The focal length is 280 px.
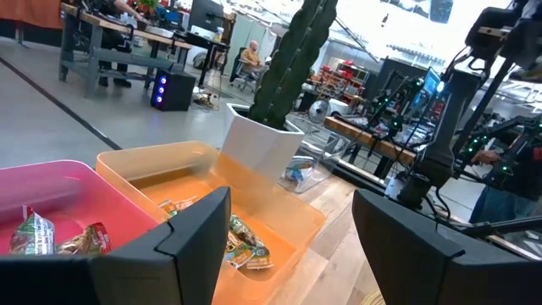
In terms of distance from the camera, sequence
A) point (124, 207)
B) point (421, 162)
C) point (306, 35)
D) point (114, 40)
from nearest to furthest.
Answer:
point (124, 207)
point (306, 35)
point (421, 162)
point (114, 40)

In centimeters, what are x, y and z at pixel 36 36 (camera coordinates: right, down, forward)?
(-312.6, -156.3, 358.9)

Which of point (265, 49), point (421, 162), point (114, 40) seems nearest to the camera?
point (421, 162)

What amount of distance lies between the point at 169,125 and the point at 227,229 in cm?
305.6

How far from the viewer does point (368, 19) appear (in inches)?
173.50

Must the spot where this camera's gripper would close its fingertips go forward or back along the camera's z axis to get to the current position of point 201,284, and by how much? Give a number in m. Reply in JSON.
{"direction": "back", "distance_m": 0.035}

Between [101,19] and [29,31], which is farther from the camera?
[29,31]

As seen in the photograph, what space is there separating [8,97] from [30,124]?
544 mm

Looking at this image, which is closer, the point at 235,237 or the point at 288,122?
the point at 235,237

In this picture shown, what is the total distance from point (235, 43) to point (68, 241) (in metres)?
4.80

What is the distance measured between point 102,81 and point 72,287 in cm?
427.1

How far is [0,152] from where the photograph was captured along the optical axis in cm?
163.7

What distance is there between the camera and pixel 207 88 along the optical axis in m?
4.35

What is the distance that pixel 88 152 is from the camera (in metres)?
1.99

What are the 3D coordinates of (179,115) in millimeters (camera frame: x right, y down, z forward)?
(-1155, -484, 3362)

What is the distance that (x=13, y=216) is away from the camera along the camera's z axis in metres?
0.28

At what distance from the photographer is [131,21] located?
2.73 m

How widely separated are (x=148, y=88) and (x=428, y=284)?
416.6cm

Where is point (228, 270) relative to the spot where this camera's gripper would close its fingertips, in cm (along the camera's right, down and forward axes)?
(-5.1, 8.7, 14.0)

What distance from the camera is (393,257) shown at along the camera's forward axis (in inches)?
3.08

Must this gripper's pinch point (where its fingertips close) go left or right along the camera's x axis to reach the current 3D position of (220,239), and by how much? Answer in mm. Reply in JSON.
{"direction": "left", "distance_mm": 27}

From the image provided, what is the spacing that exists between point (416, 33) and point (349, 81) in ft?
4.15

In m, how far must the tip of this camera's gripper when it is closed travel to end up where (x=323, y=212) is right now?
0.46

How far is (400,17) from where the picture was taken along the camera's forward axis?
13.934ft

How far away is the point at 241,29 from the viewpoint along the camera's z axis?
4.55m

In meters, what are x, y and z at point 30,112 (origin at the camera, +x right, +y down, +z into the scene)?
(-1.985, -0.350, 2.214)
